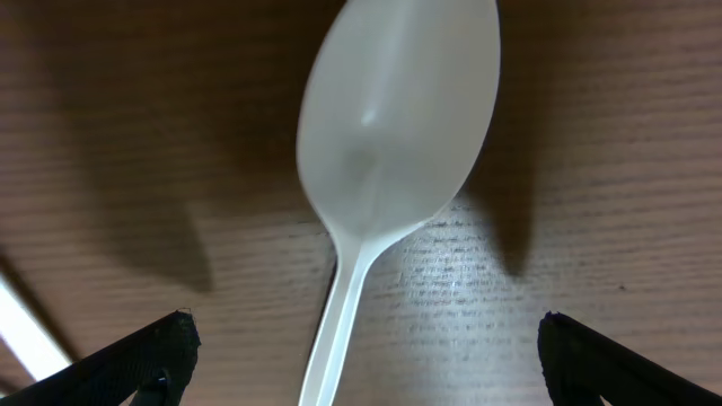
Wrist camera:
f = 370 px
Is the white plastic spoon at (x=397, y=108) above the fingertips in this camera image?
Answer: Yes.
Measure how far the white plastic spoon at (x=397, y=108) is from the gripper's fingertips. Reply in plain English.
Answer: Around 6 centimetres, I'd say.
